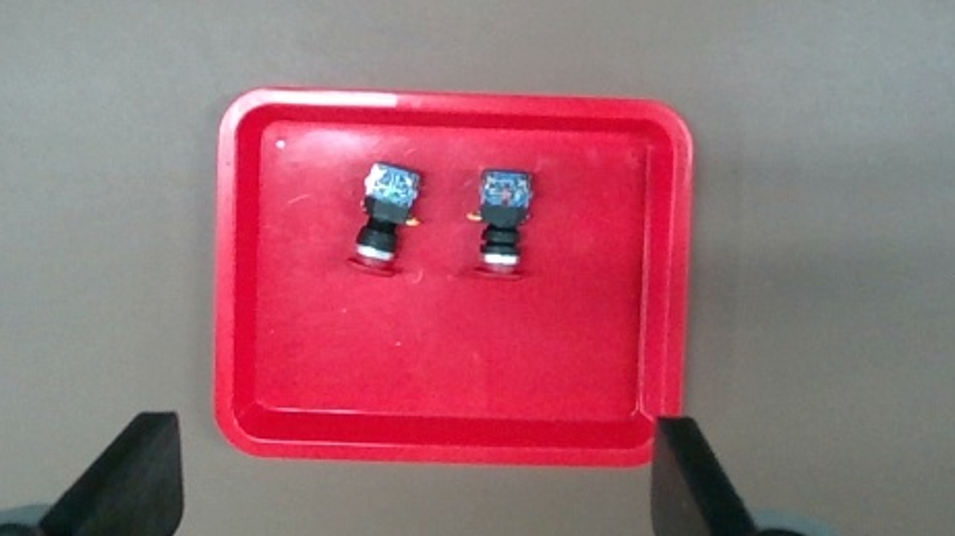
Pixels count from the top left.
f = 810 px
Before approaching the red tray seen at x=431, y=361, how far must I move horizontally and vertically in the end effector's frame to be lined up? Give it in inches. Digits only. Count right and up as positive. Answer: (-0.7, -4.9)
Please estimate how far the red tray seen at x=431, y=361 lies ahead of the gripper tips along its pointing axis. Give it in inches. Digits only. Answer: 16.8
